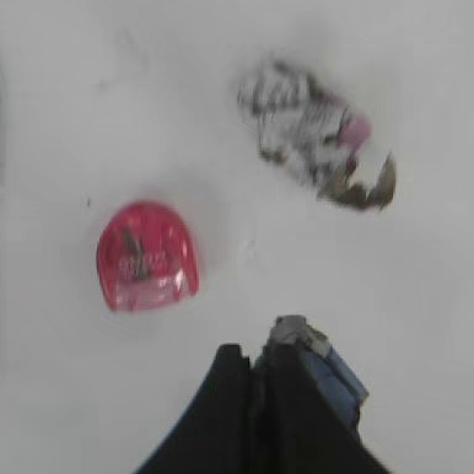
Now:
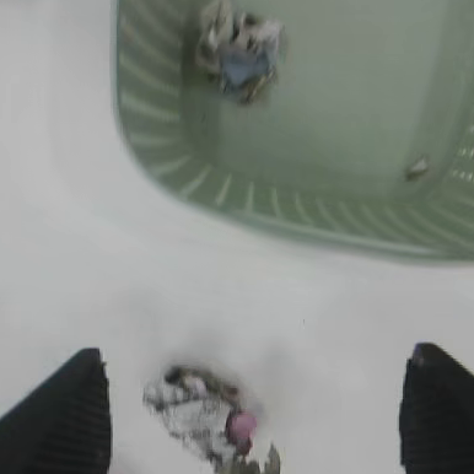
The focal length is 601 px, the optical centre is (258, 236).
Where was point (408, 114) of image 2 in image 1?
out of view
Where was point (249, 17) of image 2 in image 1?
out of view
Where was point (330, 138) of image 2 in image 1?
out of view
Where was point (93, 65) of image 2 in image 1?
out of view
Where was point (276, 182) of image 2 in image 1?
out of view
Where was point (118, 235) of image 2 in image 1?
out of view
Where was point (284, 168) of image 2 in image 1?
out of view
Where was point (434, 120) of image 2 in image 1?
out of view
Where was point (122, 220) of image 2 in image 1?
out of view
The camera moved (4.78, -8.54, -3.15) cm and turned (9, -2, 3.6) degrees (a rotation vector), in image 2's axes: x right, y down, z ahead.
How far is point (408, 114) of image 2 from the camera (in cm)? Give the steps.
In image 1: out of view, so can't triangulate
Depth by eye ≈ 26.6 cm
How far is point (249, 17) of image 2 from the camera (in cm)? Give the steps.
In image 1: out of view, so can't triangulate
Depth by eye ≈ 25.1 cm
